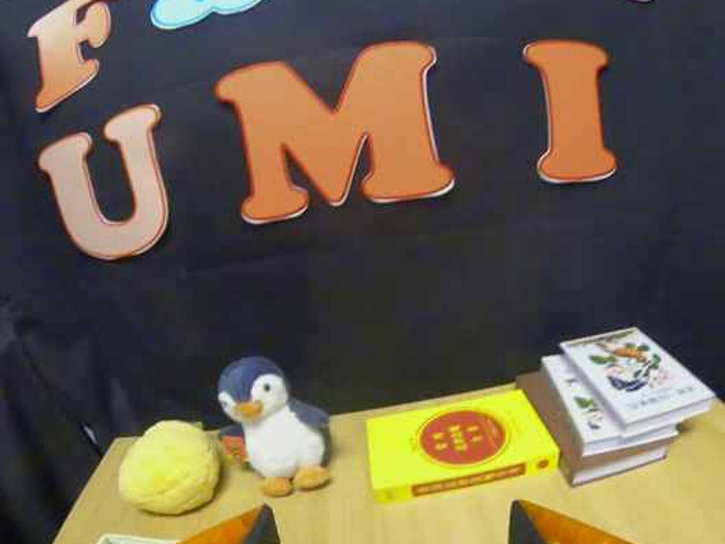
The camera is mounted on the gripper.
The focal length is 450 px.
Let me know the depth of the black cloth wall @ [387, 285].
The camera is 0.790 m from the black cloth wall @ [387, 285].
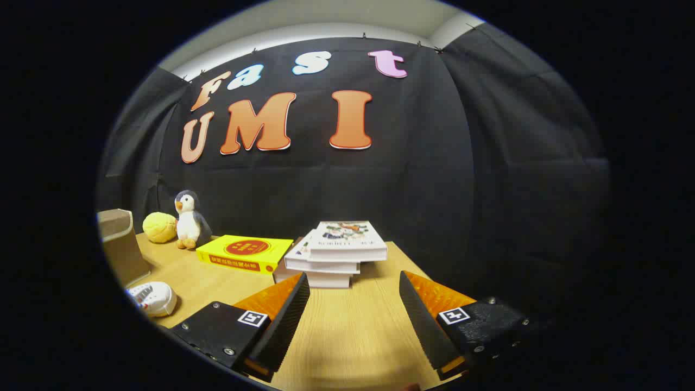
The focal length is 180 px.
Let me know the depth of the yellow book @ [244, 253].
The camera is 0.358 m from the yellow book @ [244, 253].
